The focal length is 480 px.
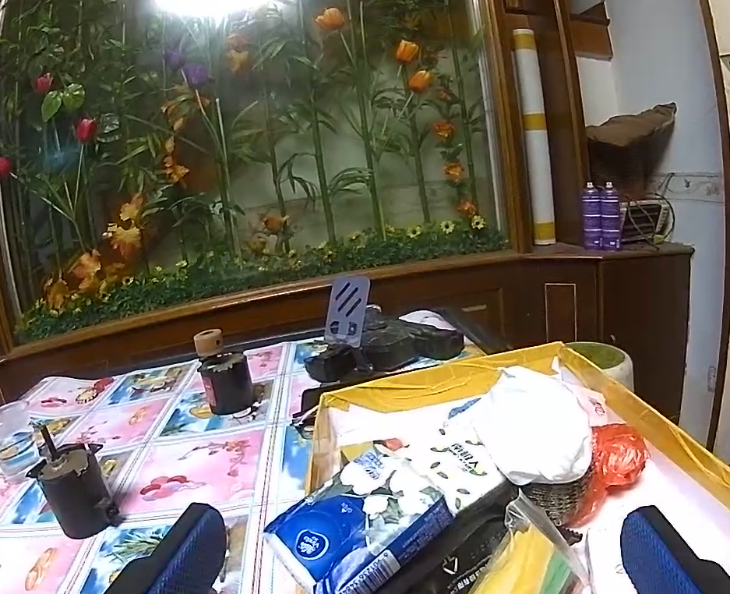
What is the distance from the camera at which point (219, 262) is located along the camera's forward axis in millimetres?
1495

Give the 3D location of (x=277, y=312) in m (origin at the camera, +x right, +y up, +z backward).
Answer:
(-0.266, -0.045, -1.446)

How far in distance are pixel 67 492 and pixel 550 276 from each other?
1451mm

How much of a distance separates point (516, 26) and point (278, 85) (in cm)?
88.1

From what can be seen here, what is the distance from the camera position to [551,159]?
160.5 centimetres

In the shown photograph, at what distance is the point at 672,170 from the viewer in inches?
56.62

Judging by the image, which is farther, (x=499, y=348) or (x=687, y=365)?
(x=687, y=365)

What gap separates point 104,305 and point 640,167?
75.72 inches

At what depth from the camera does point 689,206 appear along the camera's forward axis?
1382 millimetres

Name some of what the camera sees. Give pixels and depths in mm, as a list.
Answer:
- yellow box (709, 468): 210 mm

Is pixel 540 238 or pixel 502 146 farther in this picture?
pixel 540 238

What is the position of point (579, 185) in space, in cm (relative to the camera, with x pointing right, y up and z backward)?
(71.2, 39.8, -148.9)

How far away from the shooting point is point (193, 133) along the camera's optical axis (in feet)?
4.546

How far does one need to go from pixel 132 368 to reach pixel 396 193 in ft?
3.360

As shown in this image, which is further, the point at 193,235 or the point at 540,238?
the point at 540,238

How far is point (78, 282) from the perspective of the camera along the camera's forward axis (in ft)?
4.608

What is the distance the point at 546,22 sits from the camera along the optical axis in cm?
145.3

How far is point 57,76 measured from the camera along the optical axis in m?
1.269
